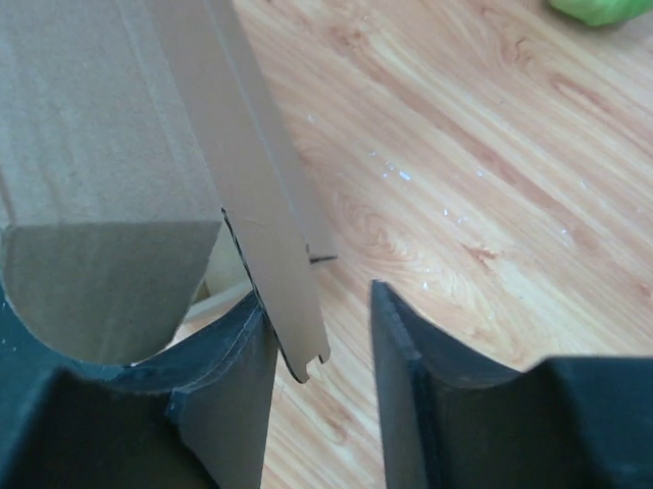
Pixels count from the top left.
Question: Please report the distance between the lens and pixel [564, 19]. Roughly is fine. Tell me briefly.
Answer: Pixel [564, 19] sits 357 millimeters from the camera.

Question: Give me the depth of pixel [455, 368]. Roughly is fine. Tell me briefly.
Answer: In this image, the depth of pixel [455, 368] is roughly 77 millimeters.

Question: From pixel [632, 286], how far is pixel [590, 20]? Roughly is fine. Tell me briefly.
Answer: The distance from pixel [632, 286] to pixel [590, 20] is 204 millimeters.

